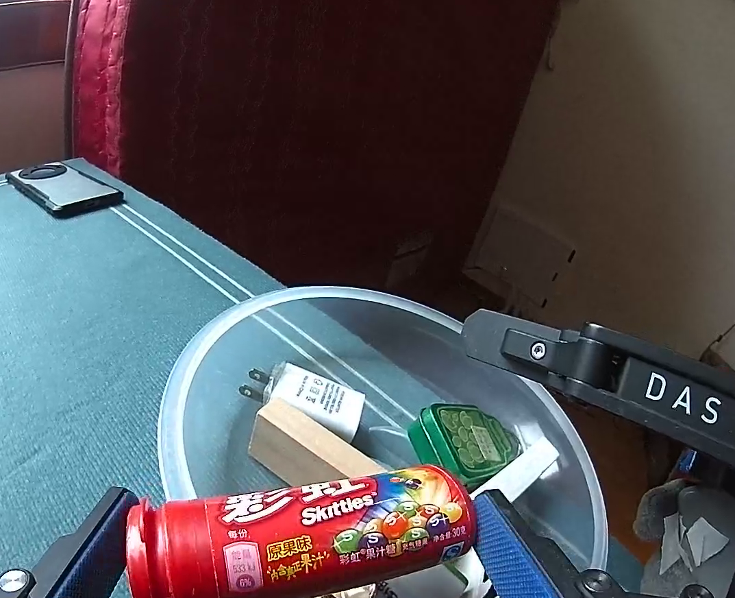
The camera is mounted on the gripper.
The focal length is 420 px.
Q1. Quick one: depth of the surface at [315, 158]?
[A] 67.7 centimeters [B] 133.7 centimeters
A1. [A]

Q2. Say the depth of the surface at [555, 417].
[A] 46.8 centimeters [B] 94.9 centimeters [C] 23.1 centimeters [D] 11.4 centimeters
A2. [C]

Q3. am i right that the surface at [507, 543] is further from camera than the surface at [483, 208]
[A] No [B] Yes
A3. [A]

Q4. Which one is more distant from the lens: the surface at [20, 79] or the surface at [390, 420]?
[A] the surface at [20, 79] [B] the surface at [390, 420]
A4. [A]

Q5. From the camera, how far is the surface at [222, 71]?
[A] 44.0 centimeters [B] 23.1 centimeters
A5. [A]

